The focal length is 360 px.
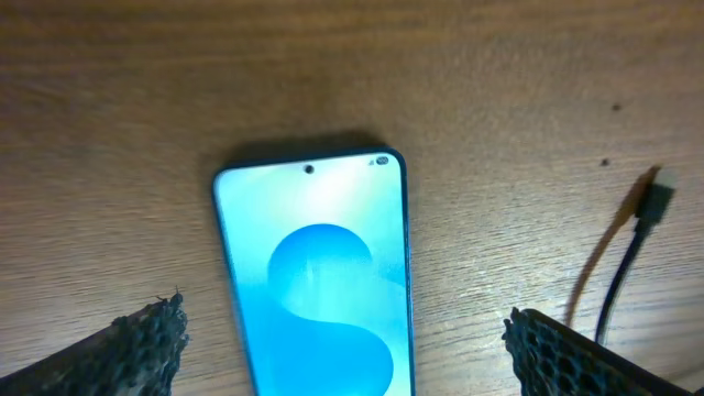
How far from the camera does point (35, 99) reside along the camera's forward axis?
12.5cm

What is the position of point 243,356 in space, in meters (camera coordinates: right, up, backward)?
(-0.051, -0.074, -0.165)

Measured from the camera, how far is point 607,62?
15.1cm

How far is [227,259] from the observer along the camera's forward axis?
5.59 inches

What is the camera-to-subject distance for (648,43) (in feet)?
0.496

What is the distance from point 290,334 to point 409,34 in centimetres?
13.2

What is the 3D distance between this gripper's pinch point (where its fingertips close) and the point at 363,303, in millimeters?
61

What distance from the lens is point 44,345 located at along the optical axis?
15.0 centimetres

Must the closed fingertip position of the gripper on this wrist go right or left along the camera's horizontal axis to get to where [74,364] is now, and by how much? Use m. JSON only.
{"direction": "left", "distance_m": 0.047}

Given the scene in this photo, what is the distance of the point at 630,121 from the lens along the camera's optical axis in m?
0.160

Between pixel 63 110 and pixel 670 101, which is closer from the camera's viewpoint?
pixel 63 110

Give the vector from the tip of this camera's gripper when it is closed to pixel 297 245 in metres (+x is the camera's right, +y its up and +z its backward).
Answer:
(-0.021, 0.015, -0.047)

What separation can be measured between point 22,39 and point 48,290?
96 mm

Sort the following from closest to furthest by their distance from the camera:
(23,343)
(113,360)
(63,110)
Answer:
(113,360), (63,110), (23,343)

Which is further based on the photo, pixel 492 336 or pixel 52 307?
pixel 492 336

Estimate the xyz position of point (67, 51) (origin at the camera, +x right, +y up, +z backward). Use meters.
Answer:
(-0.099, 0.051, -0.123)

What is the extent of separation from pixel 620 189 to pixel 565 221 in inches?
1.20

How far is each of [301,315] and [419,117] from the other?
0.096m

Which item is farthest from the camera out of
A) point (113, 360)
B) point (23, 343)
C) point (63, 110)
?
point (23, 343)

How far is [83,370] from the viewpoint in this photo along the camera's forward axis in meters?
0.062

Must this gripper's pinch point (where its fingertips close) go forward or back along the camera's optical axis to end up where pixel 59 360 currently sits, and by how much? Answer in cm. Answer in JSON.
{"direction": "back", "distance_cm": 3.4}

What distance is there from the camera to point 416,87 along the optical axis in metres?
0.143

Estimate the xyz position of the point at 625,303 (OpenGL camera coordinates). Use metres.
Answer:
(0.146, -0.056, -0.189)

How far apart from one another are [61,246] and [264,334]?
8.8cm

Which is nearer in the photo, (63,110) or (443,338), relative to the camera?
(63,110)

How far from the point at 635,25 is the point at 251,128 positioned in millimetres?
164

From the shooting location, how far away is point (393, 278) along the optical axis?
15.3 cm
